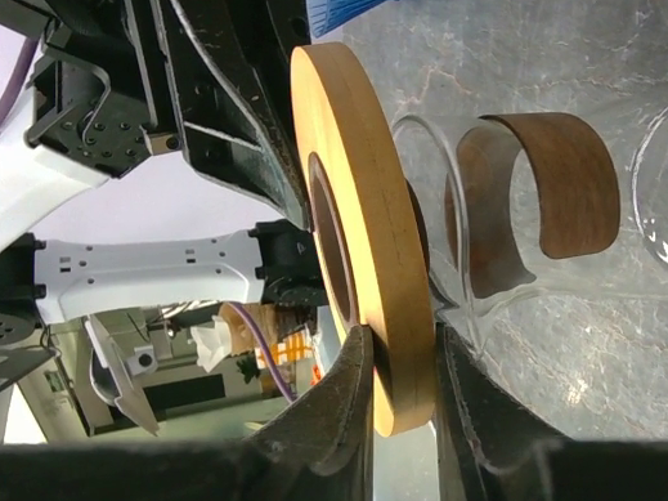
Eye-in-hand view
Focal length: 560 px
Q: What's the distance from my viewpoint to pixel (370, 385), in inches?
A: 4.2 in
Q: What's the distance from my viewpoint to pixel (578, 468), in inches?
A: 1.2 in
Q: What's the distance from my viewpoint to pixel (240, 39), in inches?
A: 9.4 in
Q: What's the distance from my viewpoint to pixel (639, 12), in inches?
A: 9.5 in
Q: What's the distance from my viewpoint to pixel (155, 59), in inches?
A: 10.1 in
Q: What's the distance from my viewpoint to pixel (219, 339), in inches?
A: 43.3 in
